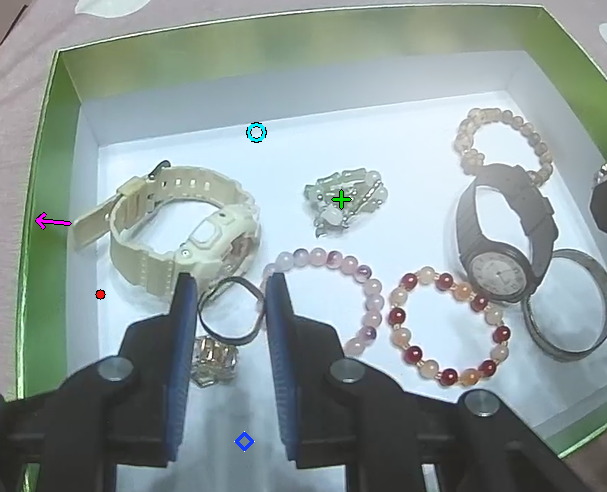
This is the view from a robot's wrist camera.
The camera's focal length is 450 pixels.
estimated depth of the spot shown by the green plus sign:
8.1 inches.
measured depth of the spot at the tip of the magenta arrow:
5.2 inches.
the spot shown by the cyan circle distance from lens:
9.4 inches.
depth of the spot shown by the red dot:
7.4 inches.
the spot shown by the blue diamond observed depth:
6.7 inches.
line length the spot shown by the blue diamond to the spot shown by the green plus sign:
4.6 inches.
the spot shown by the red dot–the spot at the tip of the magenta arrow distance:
2.5 inches.
